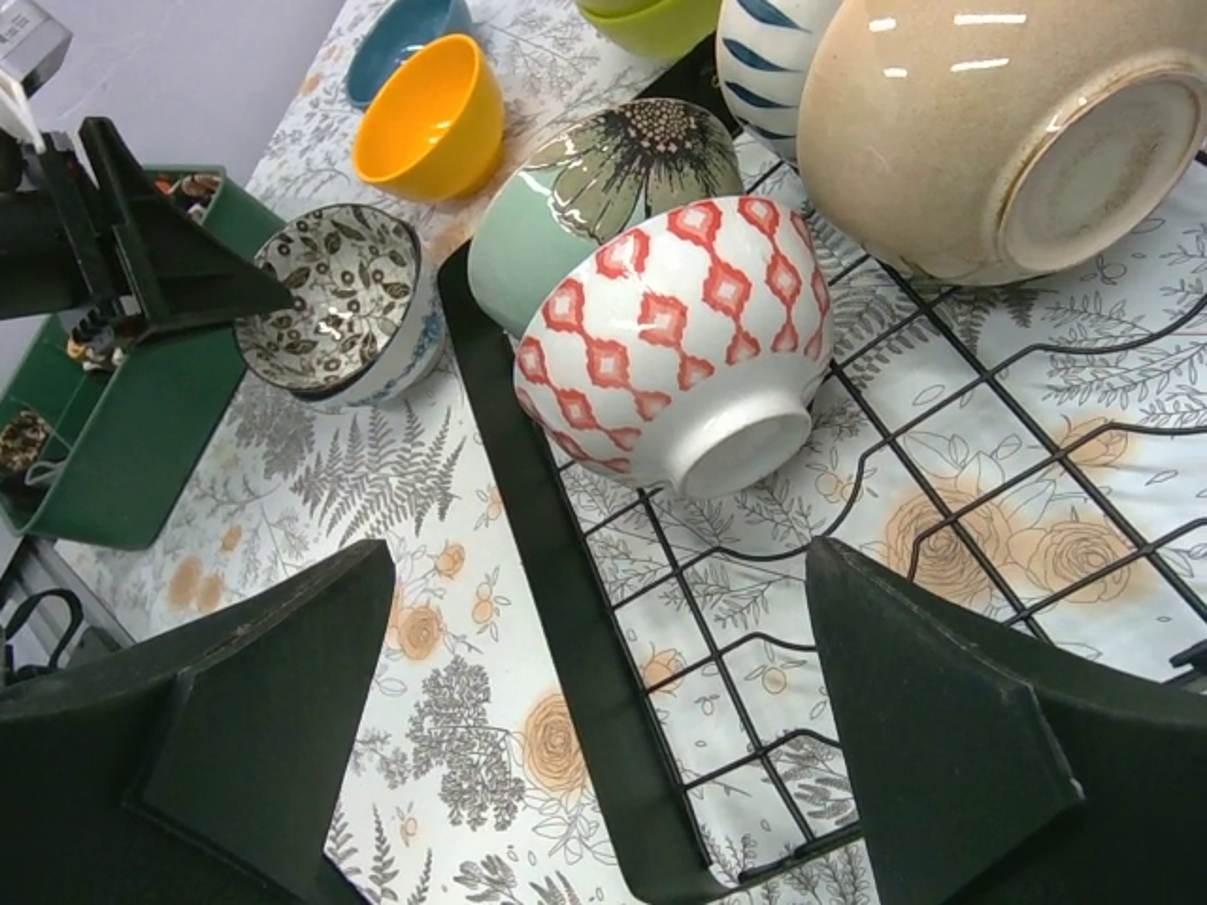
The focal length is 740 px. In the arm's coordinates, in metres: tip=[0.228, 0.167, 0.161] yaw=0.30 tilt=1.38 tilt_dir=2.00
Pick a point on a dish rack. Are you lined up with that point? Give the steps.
Dish rack: at (668, 856)
Going straight down, the gripper lands at: (833, 674)
Offset right in the picture ≈ -0.045 m
Offset up in the picture ≈ -0.057 m
Picture right, in the arm's axes = (cos(yaw), sin(yaw)) = (cos(0.30), sin(0.30)) = (0.955, 0.296)
Picture up, in the arm's axes = (-sin(yaw), cos(yaw)) = (-0.296, 0.955)
Move = offset right × picture right + offset up × picture up = -0.045 × (0.955, 0.296) + (-0.057) × (-0.296, 0.955) = (-0.026, -0.068) m
New position = tip + move = (0.228, 0.167) + (-0.026, -0.068) = (0.202, 0.099) m
Length of the move = √((-0.026)² + (-0.068)²) = 0.073 m
Lined up (within 0.02 m)? 0.073 ≥ 0.02, so no
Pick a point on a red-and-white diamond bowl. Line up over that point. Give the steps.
Red-and-white diamond bowl: at (672, 362)
Going straight down, the gripper lands at: (833, 674)
Offset right in the picture ≈ -0.002 m
Offset up in the picture ≈ 0.071 m
Picture right, in the arm's axes = (cos(yaw), sin(yaw)) = (cos(0.30), sin(0.30)) = (0.955, 0.296)
Picture up, in the arm's axes = (-sin(yaw), cos(yaw)) = (-0.296, 0.955)
Move = offset right × picture right + offset up × picture up = -0.002 × (0.955, 0.296) + 0.071 × (-0.296, 0.955) = (-0.023, 0.067) m
New position = tip + move = (0.228, 0.167) + (-0.023, 0.067) = (0.205, 0.234) m
Length of the move = √((-0.023)² + 0.067²) = 0.071 m
Already lined up (within 0.02 m)? 0.071 ≥ 0.02, so no
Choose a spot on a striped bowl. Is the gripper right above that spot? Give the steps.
Striped bowl: at (768, 38)
Going straight down, the gripper lands at: (833, 674)
Offset right in the picture ≈ 0.039 m (measured parallel to the ground, though from here the point appears left of the landing spot)
Offset up in the picture ≈ 0.187 m
Picture right, in the arm's axes = (cos(yaw), sin(yaw)) = (cos(0.30), sin(0.30)) = (0.955, 0.296)
Picture up, in the arm's axes = (-sin(yaw), cos(yaw)) = (-0.296, 0.955)
Move = offset right × picture right + offset up × picture up = 0.039 × (0.955, 0.296) + 0.187 × (-0.296, 0.955) = (-0.018, 0.190) m
New position = tip + move = (0.228, 0.167) + (-0.018, 0.190) = (0.210, 0.357) m
Length of the move = √((-0.018)² + 0.190²) = 0.191 m
Lined up (within 0.02 m)? 0.191 ≥ 0.02, so no
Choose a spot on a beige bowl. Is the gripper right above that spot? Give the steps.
Beige bowl: at (987, 149)
Going straight down, the gripper lands at: (833, 674)
Offset right in the picture ≈ 0.088 m
Offset up in the picture ≈ 0.105 m
Picture right, in the arm's axes = (cos(yaw), sin(yaw)) = (cos(0.30), sin(0.30)) = (0.955, 0.296)
Picture up, in the arm's axes = (-sin(yaw), cos(yaw)) = (-0.296, 0.955)
Move = offset right × picture right + offset up × picture up = 0.088 × (0.955, 0.296) + 0.105 × (-0.296, 0.955) = (0.053, 0.126) m
New position = tip + move = (0.228, 0.167) + (0.053, 0.126) = (0.281, 0.293) m
Length of the move = √(0.053² + 0.126²) = 0.137 m
Lined up (within 0.02 m)? 0.137 ≥ 0.02, so no
